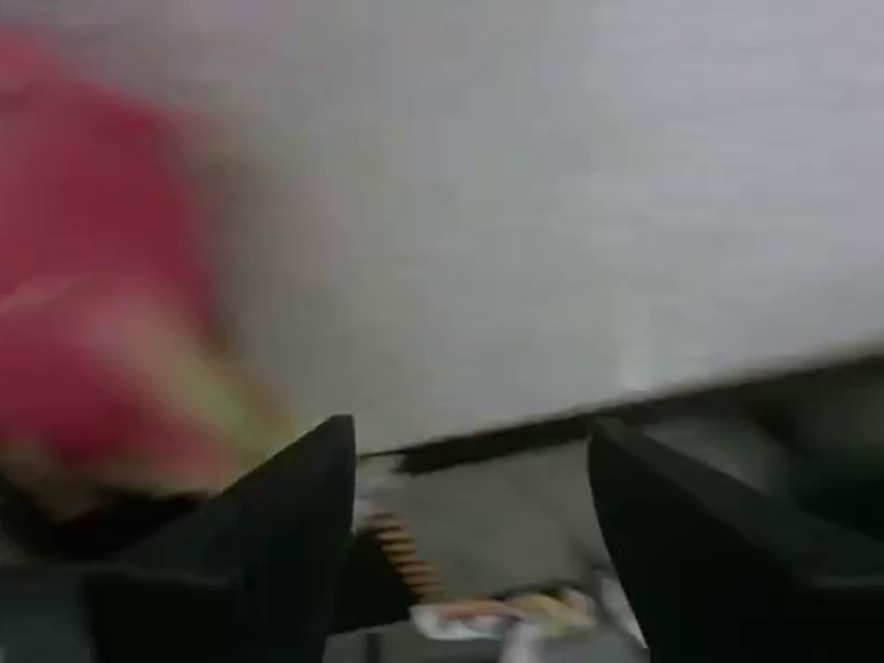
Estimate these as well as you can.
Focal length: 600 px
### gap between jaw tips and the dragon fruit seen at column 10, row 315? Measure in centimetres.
The dragon fruit seen at column 10, row 315 is 10.5 centimetres away.

